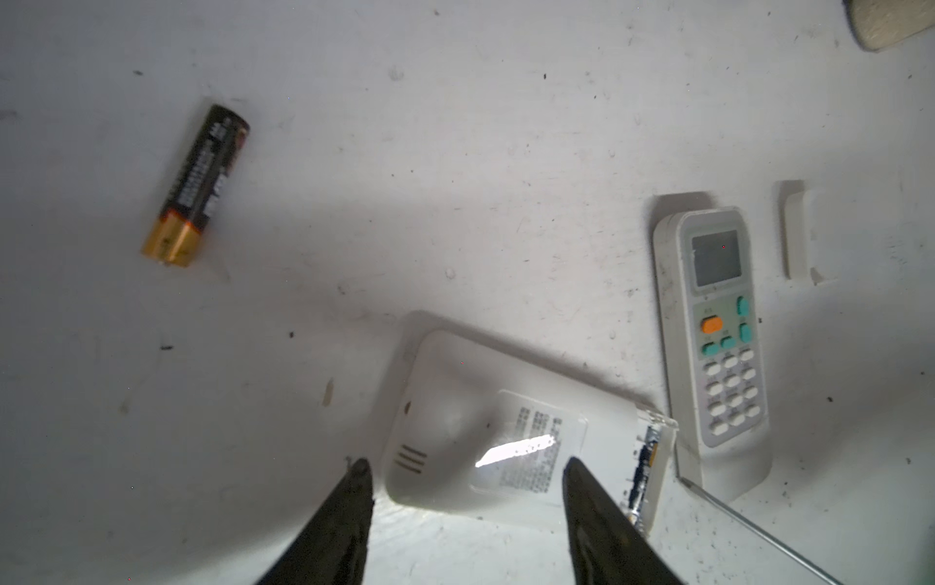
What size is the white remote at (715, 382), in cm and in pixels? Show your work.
Actual size ≈ 13.4 cm
Edges: (697, 211), (729, 500)
Size in pixels = √((729 − 697)² + (500 − 211)²) = 291 px
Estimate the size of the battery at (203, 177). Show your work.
Actual size ≈ 4.3 cm
Edges: (163, 262), (234, 113)
Size in pixels = √((234 − 163)² + (262 − 113)²) = 165 px
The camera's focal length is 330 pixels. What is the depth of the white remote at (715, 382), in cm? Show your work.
Depth = focal length × actual size / size in pixels = 330 × 13.4 / 291 = 15.2 cm
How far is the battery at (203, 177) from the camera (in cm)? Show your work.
Depth = focal length × actual size / size in pixels = 330 × 4.3 / 165 = 8.6 cm
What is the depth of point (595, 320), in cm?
15.0
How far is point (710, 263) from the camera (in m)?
0.16
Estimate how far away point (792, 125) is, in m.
0.21
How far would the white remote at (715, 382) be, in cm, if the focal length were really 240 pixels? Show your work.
Depth = focal length × actual size / size in pixels = 240 × 13.4 / 291 = 11.1 cm
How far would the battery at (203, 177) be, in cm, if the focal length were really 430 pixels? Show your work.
Depth = focal length × actual size / size in pixels = 430 × 4.3 / 165 = 11.2 cm
